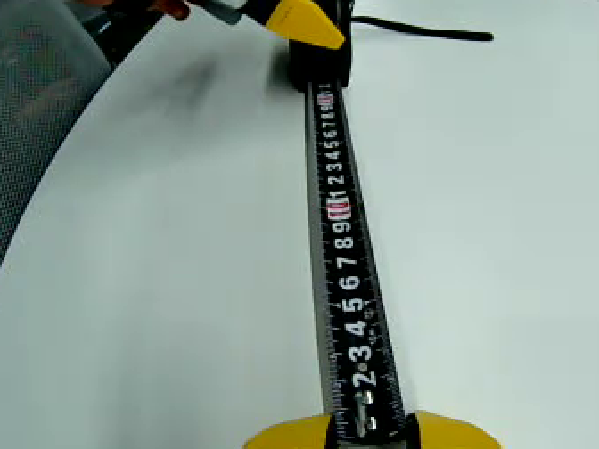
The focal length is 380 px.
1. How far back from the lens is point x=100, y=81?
36.9 centimeters.
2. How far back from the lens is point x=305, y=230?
18.2 centimeters.
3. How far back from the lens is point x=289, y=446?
8.3 centimeters.
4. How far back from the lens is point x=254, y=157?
22.3 centimeters.
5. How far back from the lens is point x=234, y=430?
12.7 centimeters.
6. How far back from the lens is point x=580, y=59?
27.5 centimeters.
